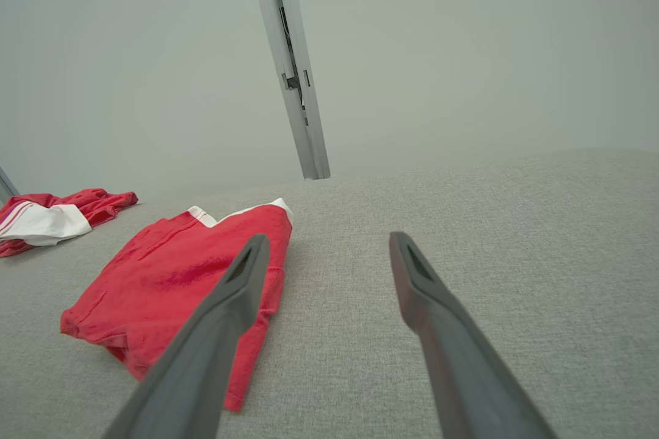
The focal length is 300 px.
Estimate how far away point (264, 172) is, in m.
0.826
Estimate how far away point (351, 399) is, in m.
0.179
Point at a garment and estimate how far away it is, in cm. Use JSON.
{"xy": [137, 303], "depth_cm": 23.0}
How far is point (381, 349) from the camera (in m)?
0.201
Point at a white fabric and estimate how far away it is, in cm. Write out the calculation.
Position in the image: (37, 224)
Edges: (38, 246), (41, 205)
Apparent size = sqrt((41 - 38)^2 + (246 - 205)^2) = 41 px
Actual size ≈ 6.1 cm
Depth = focal length * actual size / apparent size = 300 * 6.1 / 41 = 44.6 cm
